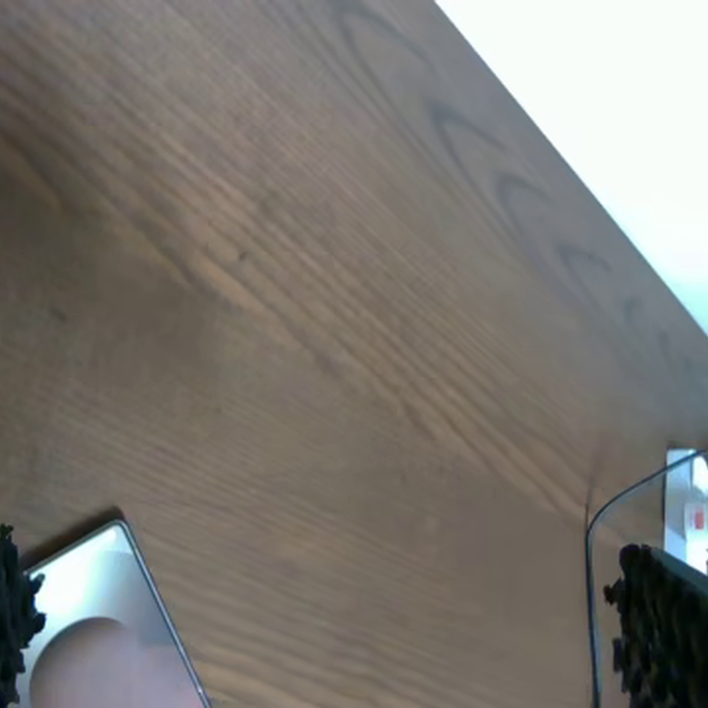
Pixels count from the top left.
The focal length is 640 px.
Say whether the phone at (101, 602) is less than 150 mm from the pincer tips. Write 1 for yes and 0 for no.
0
